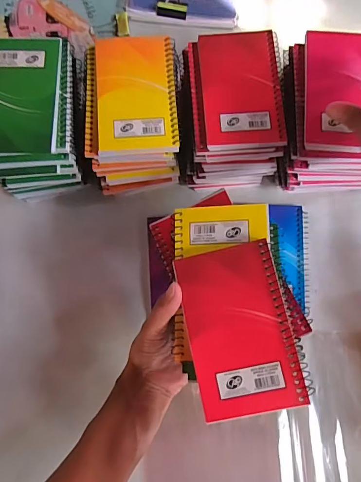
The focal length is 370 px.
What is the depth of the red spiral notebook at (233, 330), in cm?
29.6
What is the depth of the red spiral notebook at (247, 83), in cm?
38.9
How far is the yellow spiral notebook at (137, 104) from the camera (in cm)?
39.3
